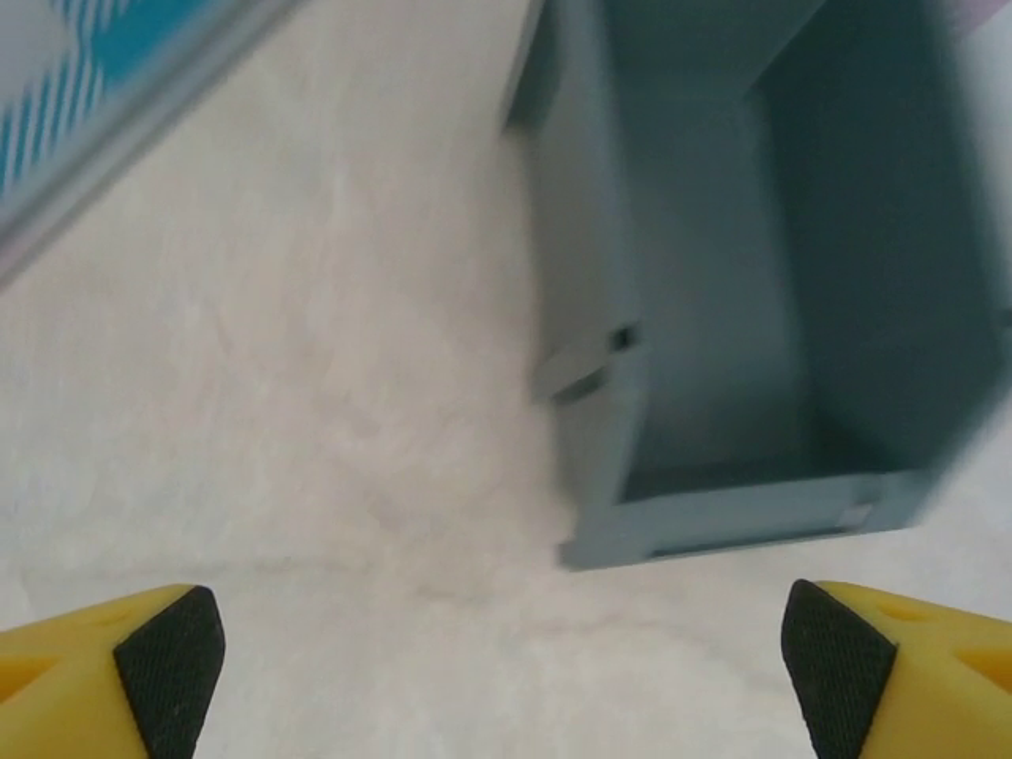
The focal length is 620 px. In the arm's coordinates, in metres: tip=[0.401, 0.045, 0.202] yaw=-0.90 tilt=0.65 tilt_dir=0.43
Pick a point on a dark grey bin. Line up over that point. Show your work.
Dark grey bin: pixel (770, 269)
Going straight down, the gripper lands at: (425, 532)
Error right in the image ≈ 0.177 m
Error up in the image ≈ 0.130 m
Image right, in the arm's axes = (cos(yaw), sin(yaw)) = (cos(-0.90), sin(-0.90)) = (0.622, -0.783)
Image up, in the arm's axes = (-sin(yaw), cos(yaw)) = (0.783, 0.622)
Move = error right * image right + error up * image up = 0.177 * (0.622, -0.783) + 0.130 * (0.783, 0.622) = (0.212, -0.058) m
Goal = tip + move = (0.401, 0.045) + (0.212, -0.058) = (0.613, -0.013) m
Length of the move = sqrt(0.212^2 + (-0.058)^2) = 0.220 m
Lined up already (within 0.02 m)? 0.220 >= 0.02, so no
